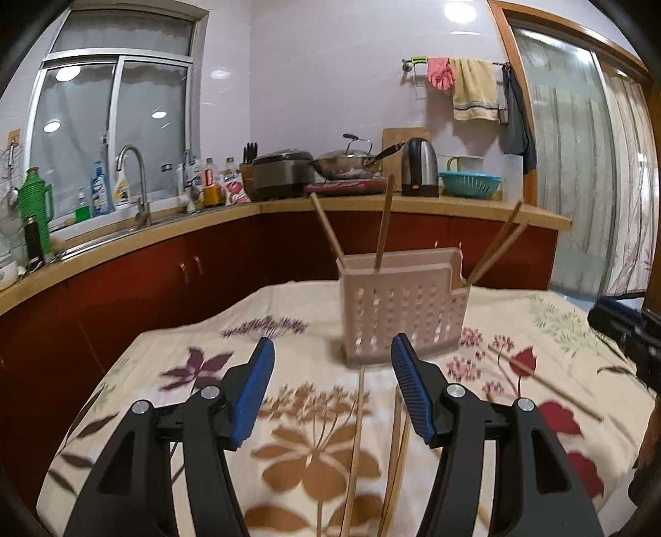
the surface at (221,112) camera distance:
1.270m
the bench at (173,396) depth (from camera):
0.276m
the surface at (388,127) camera range:
1.154m
